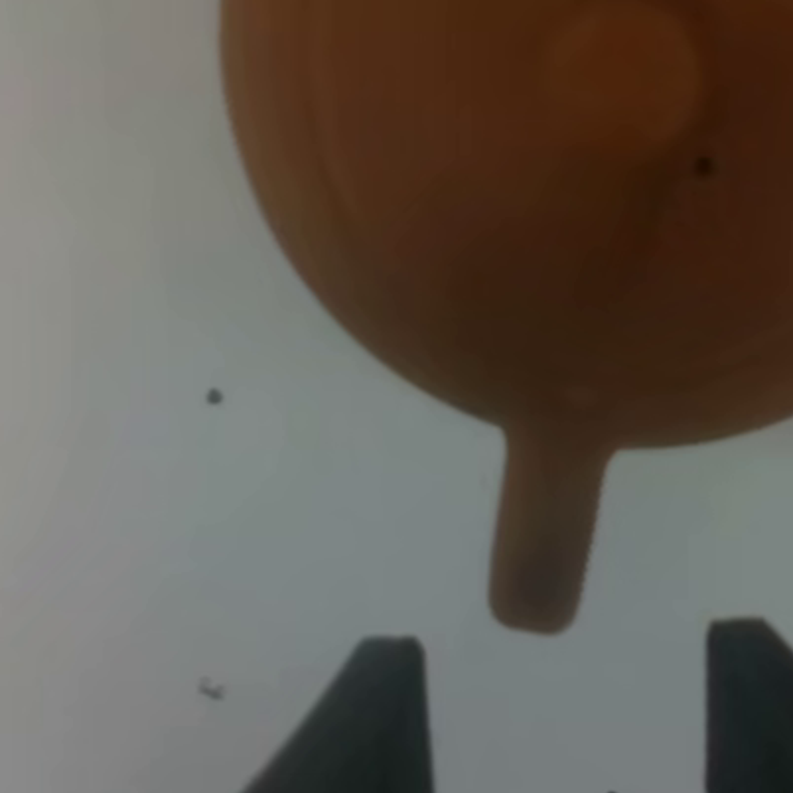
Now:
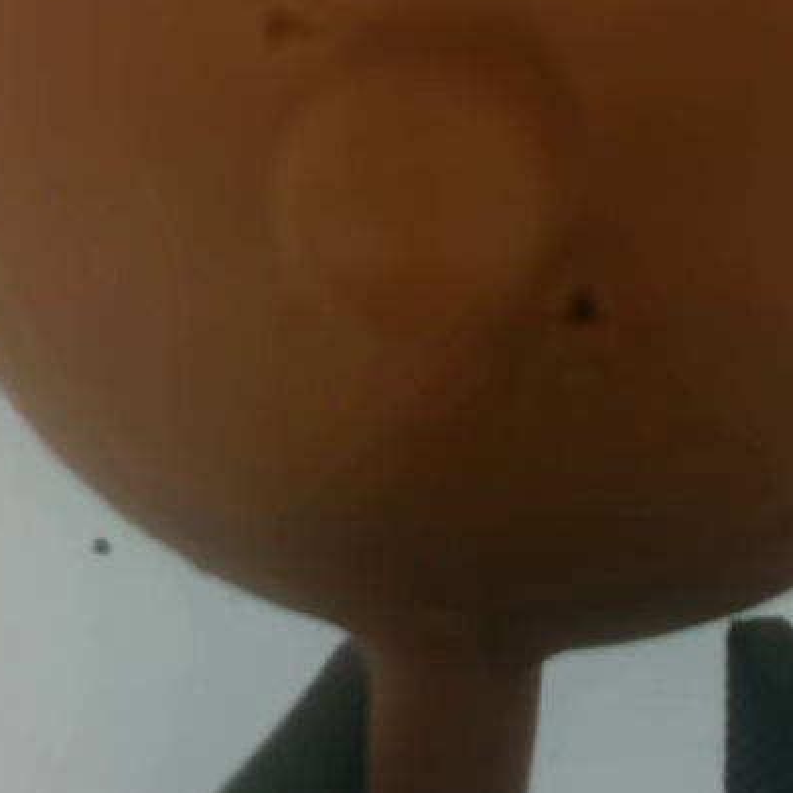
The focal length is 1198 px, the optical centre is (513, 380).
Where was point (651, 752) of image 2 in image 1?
[644, 604]
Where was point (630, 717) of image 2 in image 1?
[630, 572]
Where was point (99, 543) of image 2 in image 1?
[212, 394]
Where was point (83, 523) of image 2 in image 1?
[213, 373]
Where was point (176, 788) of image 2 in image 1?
[245, 608]
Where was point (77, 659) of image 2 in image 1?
[181, 490]
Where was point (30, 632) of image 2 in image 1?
[144, 463]
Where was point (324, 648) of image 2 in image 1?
[389, 496]
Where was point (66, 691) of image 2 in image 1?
[165, 517]
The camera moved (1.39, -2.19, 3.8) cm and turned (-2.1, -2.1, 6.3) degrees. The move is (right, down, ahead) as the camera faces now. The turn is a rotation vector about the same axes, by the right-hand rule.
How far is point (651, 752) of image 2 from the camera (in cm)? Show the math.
Match in image 1: (644, 604)
Lens distortion: small
With the camera's turn undone = (644, 604) rotated by (2.1, 2.1, -6.3) degrees = (709, 542)
Parallax in y = 542 - 752 = -210 px
Pixels from centre = 542 - 380 = 162 px
Depth = (focal length * move down - pixels from centre * move ahead) / parallax = (1198 * (-2.19) - 162 * 3.8) / (-210) = (-2623.62 - 615.6) / (-210) = -3239.22 / (-210) = 15.4 cm
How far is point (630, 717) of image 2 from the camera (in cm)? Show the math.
Match in image 1: (630, 572)
Lens distortion: small
With the camera's turn undone = (630, 572) rotated by (2.1, 2.1, -6.3) degrees = (692, 512)
Parallax in y = 512 - 717 = -205 px
Pixels from centre = 512 - 380 = 132 px
Depth = (focal length * move down - pixels from centre * move ahead) / parallax = (1198 * (-2.19) - 132 * 3.8) / (-205) = (-2623.62 - 501.6) / (-205) = -3125.22 / (-205) = 15.2 cm
